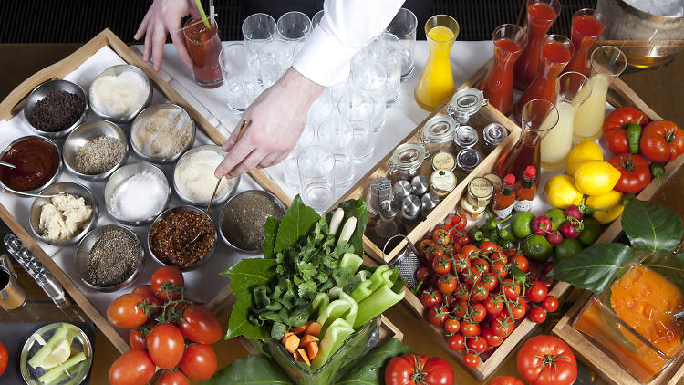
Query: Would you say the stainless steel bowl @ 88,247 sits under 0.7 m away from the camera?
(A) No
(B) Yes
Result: (A)
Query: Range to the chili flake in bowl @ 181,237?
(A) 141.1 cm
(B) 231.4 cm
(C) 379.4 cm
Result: (A)
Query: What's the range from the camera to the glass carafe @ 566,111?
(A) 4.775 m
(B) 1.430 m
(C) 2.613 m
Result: (B)
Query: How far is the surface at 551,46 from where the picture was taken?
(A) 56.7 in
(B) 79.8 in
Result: (A)
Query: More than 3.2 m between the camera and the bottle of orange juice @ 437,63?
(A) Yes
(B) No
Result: (B)
